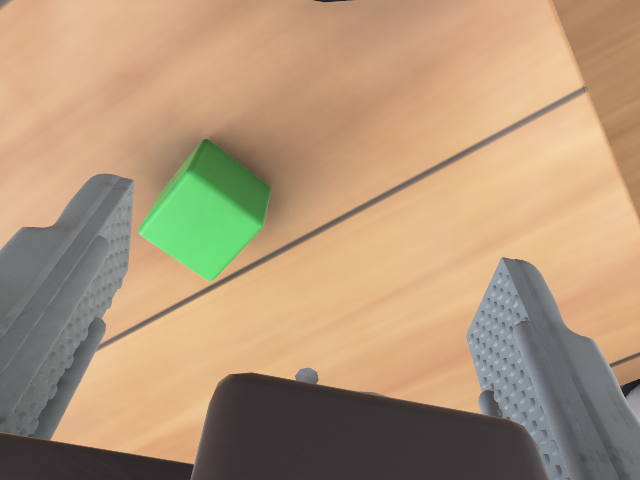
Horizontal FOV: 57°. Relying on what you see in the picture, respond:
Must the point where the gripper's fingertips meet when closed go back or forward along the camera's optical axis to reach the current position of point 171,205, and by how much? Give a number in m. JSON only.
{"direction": "forward", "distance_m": 0.028}

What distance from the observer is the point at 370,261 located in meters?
0.23

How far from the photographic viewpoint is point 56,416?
0.11 meters

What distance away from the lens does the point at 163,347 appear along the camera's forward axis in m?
0.25

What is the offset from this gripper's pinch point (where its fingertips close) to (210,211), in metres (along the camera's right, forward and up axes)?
(-0.032, 0.028, 0.015)

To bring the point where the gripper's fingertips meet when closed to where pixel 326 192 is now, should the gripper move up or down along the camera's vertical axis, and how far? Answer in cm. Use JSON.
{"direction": "up", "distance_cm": 2.3}

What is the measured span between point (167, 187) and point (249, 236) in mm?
34

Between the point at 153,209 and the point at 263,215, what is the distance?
0.115 ft

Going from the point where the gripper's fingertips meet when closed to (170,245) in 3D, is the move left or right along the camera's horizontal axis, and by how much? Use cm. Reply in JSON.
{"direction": "left", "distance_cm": 4.6}

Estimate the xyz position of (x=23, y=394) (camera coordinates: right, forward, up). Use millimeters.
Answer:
(-45, 90, -23)

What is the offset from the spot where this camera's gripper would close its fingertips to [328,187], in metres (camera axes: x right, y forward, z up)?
(0.005, 0.056, 0.025)

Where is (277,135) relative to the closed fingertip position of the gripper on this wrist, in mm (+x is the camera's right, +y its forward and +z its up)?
(-13, 47, 42)

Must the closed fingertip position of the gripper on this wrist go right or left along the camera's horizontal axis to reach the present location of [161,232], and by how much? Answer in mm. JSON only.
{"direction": "left", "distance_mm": 49}

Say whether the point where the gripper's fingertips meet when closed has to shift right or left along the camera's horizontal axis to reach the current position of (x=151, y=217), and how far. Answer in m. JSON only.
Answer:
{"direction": "left", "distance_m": 0.051}

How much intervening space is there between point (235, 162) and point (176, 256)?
0.04 metres

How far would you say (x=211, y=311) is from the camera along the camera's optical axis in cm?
24.3

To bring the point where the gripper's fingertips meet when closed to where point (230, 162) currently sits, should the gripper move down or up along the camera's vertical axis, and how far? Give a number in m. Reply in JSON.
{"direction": "up", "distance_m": 0.033}

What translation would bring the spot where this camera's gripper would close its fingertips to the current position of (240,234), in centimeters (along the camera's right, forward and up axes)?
(-2.3, 3.2, 0.8)

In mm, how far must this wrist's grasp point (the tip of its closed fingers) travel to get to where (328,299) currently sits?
83

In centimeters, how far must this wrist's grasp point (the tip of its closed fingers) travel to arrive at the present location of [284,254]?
7.2
